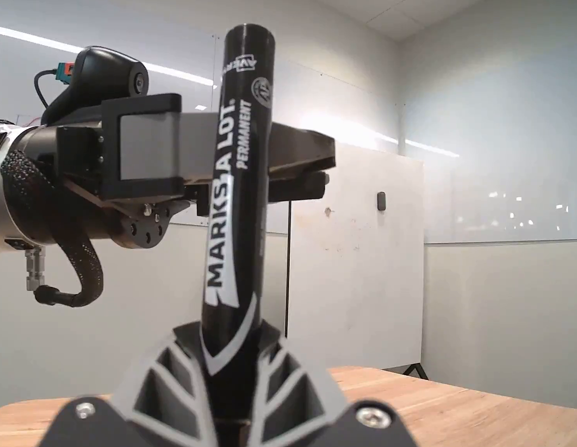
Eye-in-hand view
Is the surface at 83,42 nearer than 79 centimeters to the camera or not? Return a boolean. False
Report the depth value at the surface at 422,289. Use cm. 285.8
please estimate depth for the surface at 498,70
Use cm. 266.7
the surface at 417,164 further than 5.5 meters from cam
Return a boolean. False
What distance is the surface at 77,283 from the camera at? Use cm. 170.8
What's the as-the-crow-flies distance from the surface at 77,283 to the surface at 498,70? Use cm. 303.2
